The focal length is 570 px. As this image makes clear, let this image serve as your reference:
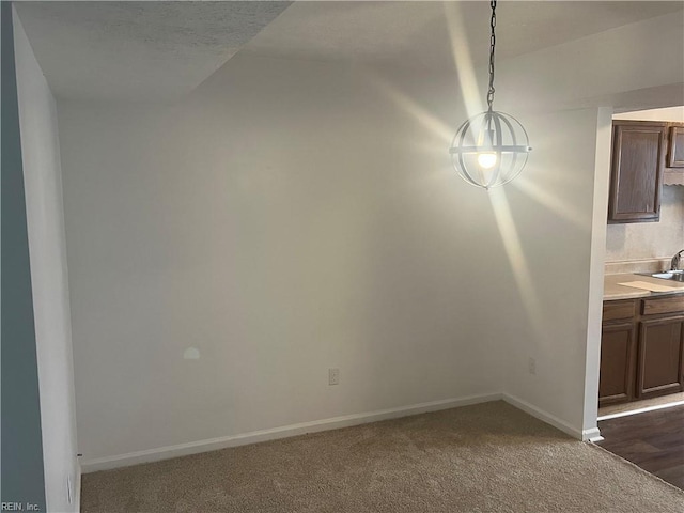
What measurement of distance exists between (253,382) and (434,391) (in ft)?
4.61

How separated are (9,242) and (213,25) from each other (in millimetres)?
823

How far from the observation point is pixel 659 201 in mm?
4523

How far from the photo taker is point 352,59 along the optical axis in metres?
3.57

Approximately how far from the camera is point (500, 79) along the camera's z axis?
12.5 feet

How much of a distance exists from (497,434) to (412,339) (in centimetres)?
87

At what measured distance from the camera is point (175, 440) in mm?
3564

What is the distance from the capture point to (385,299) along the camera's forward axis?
13.1ft

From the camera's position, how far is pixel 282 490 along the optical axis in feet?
10.4

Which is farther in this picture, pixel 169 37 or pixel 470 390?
pixel 470 390

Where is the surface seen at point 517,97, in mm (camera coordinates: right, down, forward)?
(1158, -1046, 3725)

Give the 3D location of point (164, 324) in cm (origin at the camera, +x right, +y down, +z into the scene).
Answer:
(-109, 41, 345)

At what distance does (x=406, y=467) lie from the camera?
342 cm

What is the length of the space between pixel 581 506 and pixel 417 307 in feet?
5.36

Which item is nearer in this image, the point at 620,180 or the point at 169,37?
the point at 169,37

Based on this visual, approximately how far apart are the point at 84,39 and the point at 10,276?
2.61ft

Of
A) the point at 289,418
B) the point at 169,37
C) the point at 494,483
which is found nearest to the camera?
the point at 169,37

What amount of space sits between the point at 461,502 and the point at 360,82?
8.61 feet

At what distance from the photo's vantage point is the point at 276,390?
3781 millimetres

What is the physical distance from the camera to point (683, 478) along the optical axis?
3.31 metres

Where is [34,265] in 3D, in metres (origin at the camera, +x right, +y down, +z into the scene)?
(-0.87, 0.03, 1.60)

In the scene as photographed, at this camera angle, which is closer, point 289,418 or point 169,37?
point 169,37

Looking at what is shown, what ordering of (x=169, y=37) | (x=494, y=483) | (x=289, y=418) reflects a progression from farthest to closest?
(x=289, y=418)
(x=494, y=483)
(x=169, y=37)
